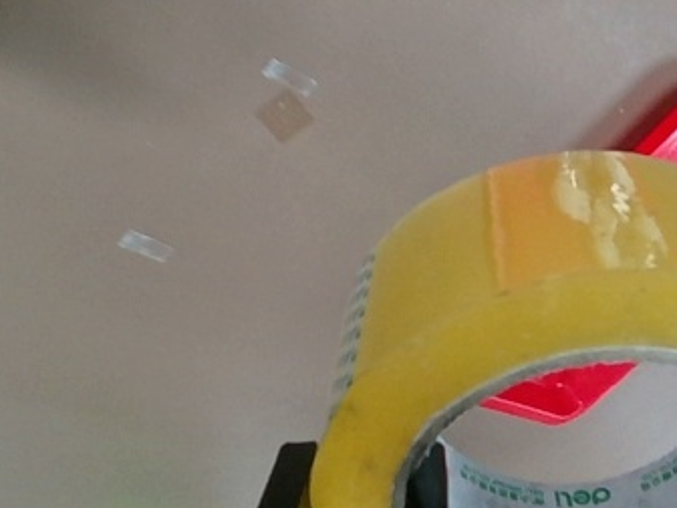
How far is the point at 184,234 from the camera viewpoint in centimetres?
48.4

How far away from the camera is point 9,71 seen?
0.38 metres

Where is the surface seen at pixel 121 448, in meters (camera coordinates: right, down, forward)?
(-0.159, 0.143, 0.610)

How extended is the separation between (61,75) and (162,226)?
4.57 inches

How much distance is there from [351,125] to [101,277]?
17.5 centimetres

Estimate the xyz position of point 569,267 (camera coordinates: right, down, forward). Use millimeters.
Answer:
(36, 2, 120)

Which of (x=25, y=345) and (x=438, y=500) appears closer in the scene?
(x=438, y=500)

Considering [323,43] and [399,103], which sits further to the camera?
[399,103]

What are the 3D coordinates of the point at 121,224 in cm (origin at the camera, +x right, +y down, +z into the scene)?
(-12.3, -1.8, 46.2)

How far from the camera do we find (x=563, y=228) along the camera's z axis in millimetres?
130

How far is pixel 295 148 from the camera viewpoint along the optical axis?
467mm

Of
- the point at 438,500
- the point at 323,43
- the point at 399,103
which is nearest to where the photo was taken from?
the point at 438,500

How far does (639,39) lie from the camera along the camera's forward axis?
509mm

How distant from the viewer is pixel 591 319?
12.1cm

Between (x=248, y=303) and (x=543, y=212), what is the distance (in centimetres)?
42.1

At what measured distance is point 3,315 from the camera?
1.565 feet

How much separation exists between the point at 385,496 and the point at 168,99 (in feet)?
1.03

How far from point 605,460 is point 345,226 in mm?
554

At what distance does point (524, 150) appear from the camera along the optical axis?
0.55m

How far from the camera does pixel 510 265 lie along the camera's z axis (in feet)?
0.42

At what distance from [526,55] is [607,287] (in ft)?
1.30

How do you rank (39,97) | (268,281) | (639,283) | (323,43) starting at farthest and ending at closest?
(268,281), (323,43), (39,97), (639,283)

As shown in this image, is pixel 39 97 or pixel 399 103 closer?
pixel 39 97
